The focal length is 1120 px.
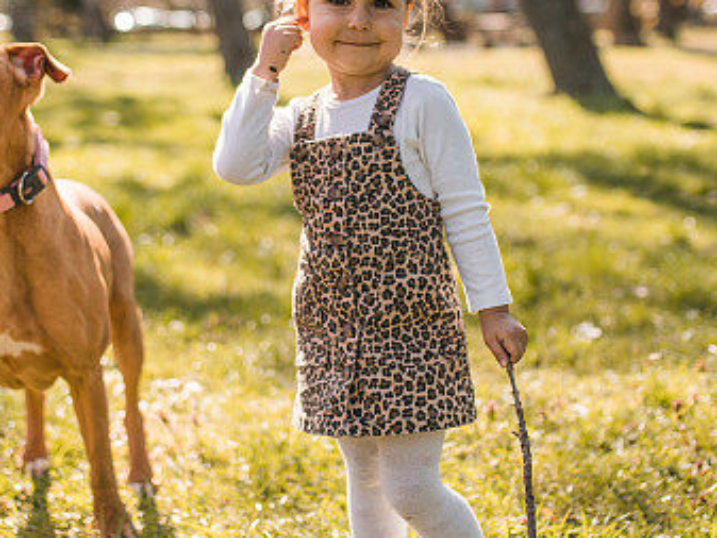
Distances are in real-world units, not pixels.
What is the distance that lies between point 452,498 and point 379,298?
1.80ft

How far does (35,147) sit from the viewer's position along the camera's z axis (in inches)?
127

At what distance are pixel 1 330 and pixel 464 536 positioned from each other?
1428mm

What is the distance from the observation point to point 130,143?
10166 mm

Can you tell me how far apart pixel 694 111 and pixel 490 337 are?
33.6ft

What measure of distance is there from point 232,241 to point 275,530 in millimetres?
3605

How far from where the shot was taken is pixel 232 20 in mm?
13936

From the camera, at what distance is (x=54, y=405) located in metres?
4.67

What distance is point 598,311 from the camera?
19.1 ft

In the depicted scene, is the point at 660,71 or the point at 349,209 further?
the point at 660,71

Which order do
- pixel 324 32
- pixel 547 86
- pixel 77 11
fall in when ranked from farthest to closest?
pixel 77 11, pixel 547 86, pixel 324 32

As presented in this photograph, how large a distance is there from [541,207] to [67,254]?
5109 millimetres

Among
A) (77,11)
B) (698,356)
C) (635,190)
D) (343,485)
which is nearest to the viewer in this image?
(343,485)

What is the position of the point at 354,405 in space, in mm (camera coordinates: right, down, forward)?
(-11, 328, 2752)

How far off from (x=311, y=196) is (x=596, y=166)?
22.0 ft

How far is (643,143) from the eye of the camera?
32.5 ft

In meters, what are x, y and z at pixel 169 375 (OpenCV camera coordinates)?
(-0.85, 0.47, 5.07)

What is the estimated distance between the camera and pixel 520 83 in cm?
1531

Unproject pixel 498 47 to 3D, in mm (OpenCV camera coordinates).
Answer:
(3455, -5461, 27382)

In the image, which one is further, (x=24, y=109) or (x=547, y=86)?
(x=547, y=86)

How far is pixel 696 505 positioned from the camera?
3.77 metres

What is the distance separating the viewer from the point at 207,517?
3777 millimetres

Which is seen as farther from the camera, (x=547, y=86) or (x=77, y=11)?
(x=77, y=11)
